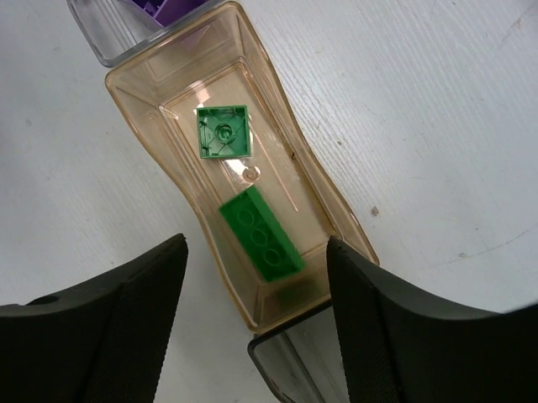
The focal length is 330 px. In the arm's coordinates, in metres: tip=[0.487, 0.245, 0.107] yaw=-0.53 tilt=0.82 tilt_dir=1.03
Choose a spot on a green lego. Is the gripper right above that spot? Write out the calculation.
Green lego: at (267, 245)
Spot straight below the gripper: (259, 223)
Gap right in the picture ≈ 0.006 m
Gap up in the picture ≈ -0.015 m
Picture right, in the arm's axes = (cos(yaw), sin(yaw)) = (cos(-0.53), sin(-0.53)) = (0.863, -0.506)
Picture up, in the arm's axes = (-sin(yaw), cos(yaw)) = (0.506, 0.863)
Move = gap right × picture right + gap up × picture up = 0.006 × (0.863, -0.506) + (-0.015) × (0.506, 0.863) = (-0.002, -0.016) m
Goal = tip + move = (0.487, 0.245) + (-0.002, -0.016) = (0.485, 0.229) m
Distance to move = √((-0.002)² + (-0.016)²) = 0.016 m
Lined up (within 0.02 m)? 0.016 < 0.02, so yes
